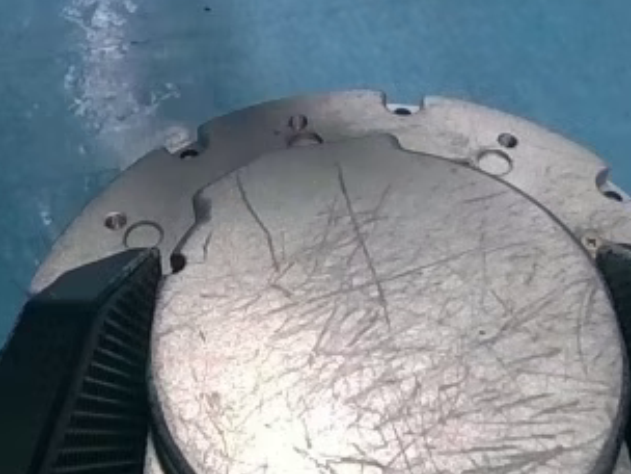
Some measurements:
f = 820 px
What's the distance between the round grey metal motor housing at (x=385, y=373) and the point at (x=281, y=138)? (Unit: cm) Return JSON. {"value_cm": 4}
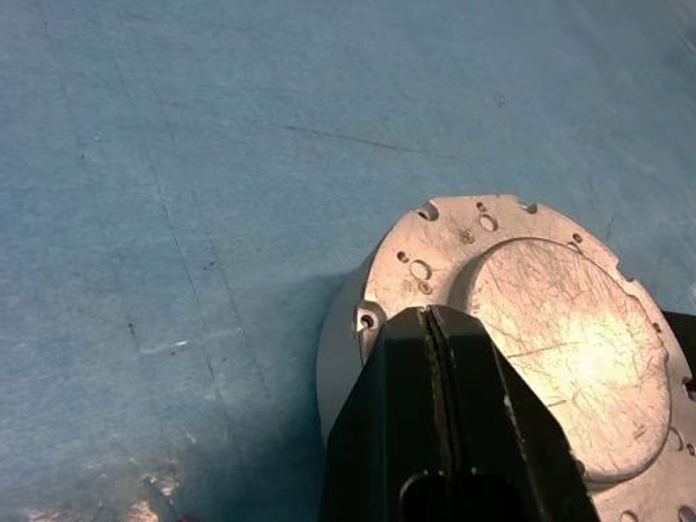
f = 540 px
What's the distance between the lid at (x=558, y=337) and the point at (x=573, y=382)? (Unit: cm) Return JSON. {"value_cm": 1}
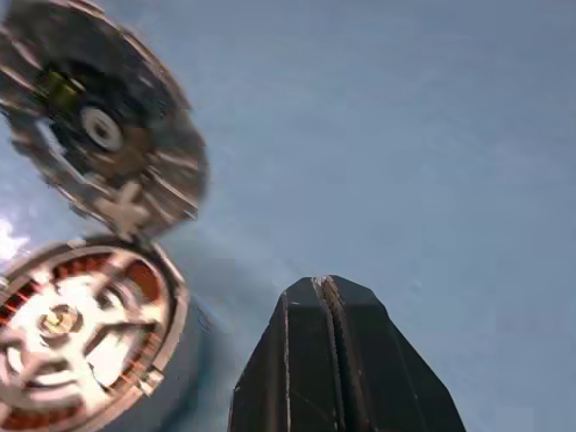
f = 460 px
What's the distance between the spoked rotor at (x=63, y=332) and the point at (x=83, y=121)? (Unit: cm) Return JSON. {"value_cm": 8}
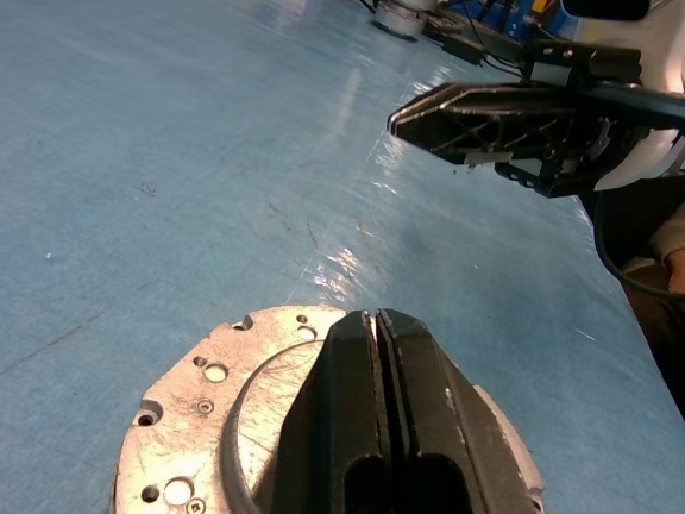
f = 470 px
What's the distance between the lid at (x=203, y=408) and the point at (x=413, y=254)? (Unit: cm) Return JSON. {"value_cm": 17}
